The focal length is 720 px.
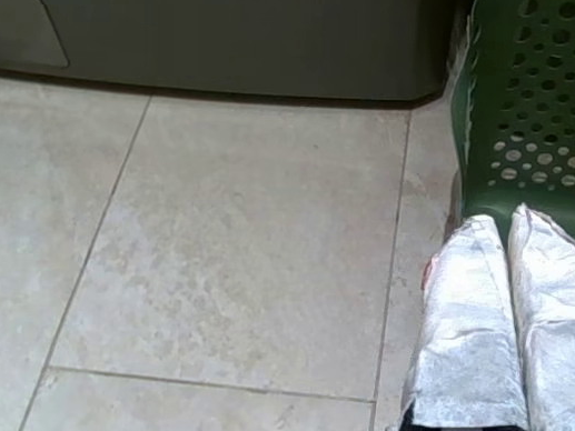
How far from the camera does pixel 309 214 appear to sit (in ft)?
2.84

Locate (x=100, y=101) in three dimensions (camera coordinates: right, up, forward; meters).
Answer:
(-0.227, 0.142, 0.985)

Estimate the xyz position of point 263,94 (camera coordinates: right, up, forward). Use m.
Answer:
(-0.027, 0.153, 0.954)

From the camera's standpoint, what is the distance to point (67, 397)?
2.463 feet

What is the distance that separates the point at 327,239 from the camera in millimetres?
841

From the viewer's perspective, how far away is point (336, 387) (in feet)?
2.40

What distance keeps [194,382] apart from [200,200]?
230mm

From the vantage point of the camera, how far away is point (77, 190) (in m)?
0.90

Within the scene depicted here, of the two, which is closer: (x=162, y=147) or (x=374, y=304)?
(x=374, y=304)

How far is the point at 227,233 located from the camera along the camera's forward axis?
33.62 inches

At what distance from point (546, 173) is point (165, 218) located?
17.50 inches

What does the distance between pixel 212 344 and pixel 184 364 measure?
0.04m

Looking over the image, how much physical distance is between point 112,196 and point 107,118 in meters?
0.12

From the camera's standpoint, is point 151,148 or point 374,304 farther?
point 151,148

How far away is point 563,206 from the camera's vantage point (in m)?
0.83

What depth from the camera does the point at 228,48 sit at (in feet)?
2.95

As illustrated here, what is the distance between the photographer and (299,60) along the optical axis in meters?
0.90

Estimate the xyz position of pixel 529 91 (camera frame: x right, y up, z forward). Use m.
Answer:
(0.252, 0.132, 0.725)

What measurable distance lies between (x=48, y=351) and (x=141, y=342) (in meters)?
0.09

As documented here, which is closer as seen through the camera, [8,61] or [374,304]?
[374,304]

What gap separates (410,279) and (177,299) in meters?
0.26
